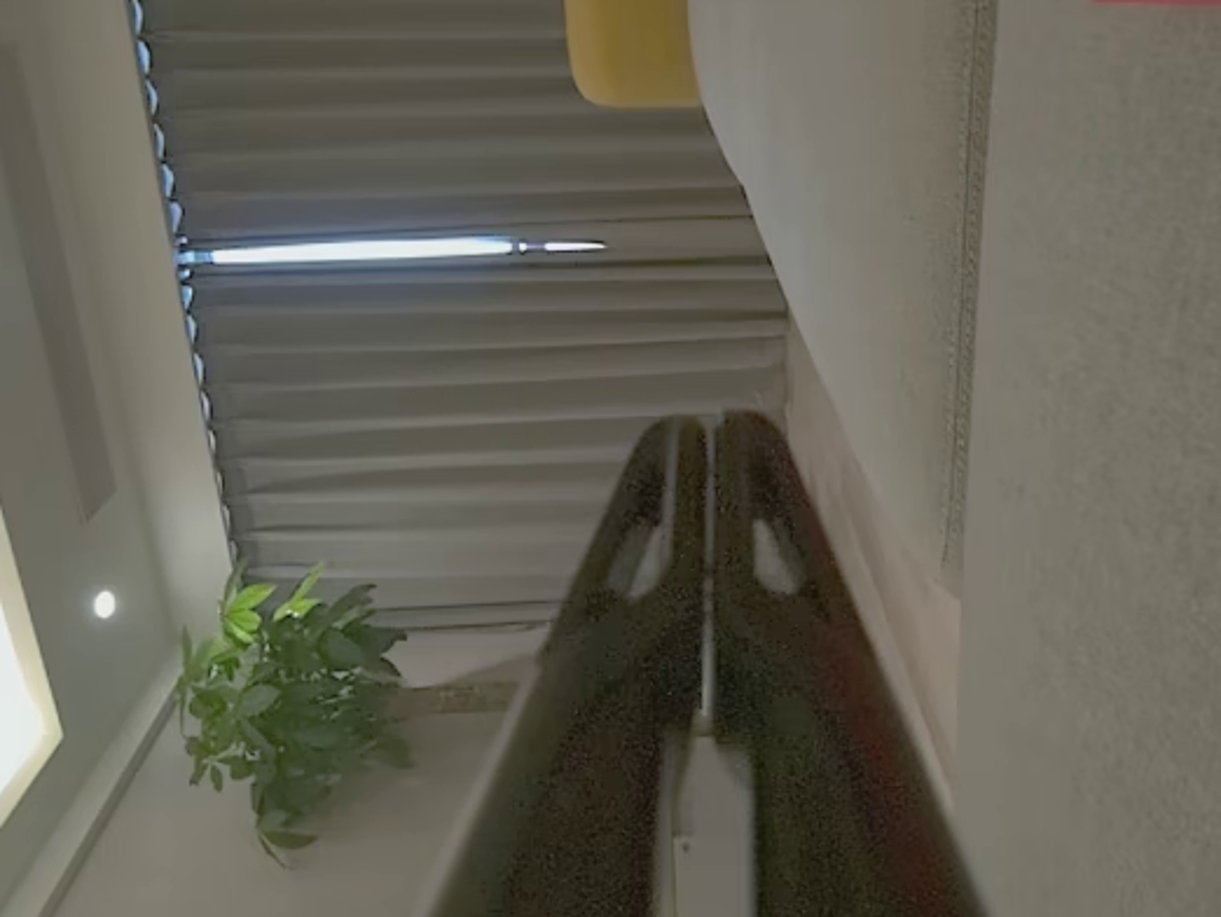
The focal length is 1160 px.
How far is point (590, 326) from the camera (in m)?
3.897
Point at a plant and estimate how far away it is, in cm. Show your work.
Location: (286, 679)
Edge pixels: (281, 600), (304, 845)
Size in the image = sqrt((304 - 281)**2 + (845 - 600)**2) = 246 px
True size ~ 71.2 cm
Distance = focal length * true size / size in the image = 1160 * 71.2 / 246 = 335.7 cm
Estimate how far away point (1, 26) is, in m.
3.265
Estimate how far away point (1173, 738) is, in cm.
24.2
